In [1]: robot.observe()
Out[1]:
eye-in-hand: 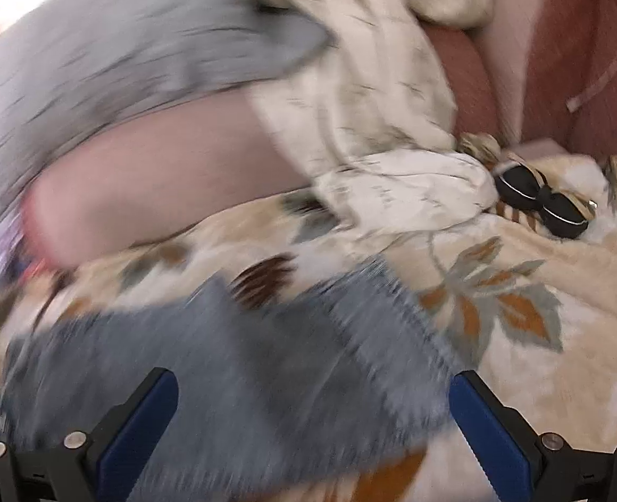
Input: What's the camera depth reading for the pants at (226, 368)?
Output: 27.7 cm
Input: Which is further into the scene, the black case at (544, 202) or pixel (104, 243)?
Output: pixel (104, 243)
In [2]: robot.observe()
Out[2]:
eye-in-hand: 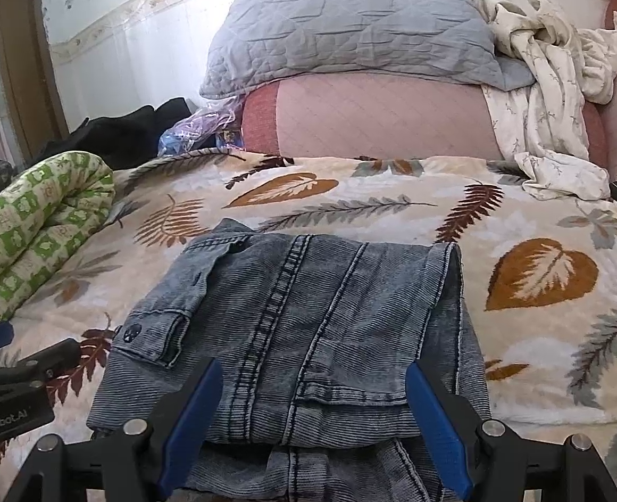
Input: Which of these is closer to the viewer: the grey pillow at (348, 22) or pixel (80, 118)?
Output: the grey pillow at (348, 22)
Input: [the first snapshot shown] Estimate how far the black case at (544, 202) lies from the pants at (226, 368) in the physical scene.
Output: 35.9 cm
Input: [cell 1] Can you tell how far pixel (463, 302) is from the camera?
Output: 26.6 cm
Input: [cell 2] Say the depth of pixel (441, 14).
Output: 44.1 cm
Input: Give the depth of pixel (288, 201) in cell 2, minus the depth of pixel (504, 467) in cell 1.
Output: 41.2 cm
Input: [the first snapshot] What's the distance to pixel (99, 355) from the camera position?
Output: 31.5 cm
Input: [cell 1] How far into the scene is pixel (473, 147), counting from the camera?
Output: 37.1 cm
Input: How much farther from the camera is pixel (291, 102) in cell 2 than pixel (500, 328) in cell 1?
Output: 35.7 cm
